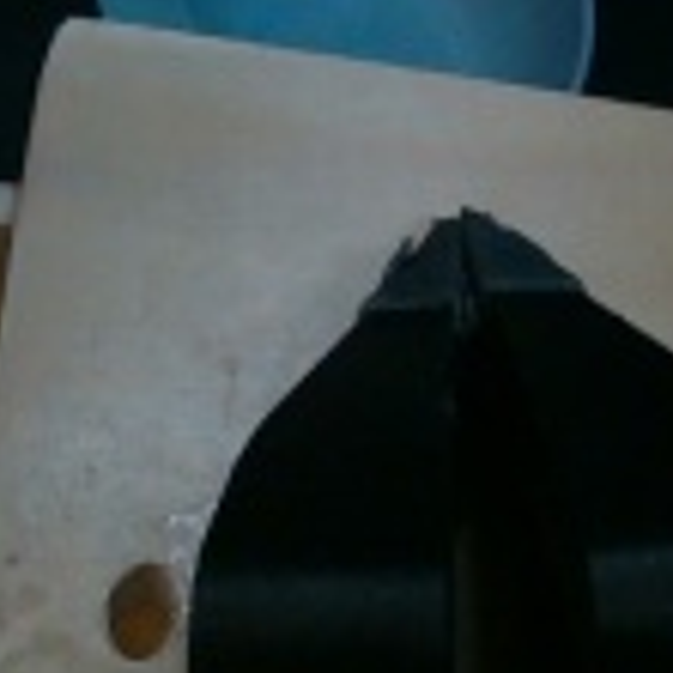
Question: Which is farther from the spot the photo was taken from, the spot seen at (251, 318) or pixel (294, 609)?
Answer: The spot seen at (251, 318)

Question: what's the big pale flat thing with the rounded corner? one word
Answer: Board

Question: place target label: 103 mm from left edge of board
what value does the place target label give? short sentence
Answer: The place target label says 103 mm from the left edge of the board.

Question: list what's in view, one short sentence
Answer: A black gripper, a pale board with a brownish oval spot near its lower left, and something blue and rounded at the top.

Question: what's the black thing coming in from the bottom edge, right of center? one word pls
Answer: Gripper

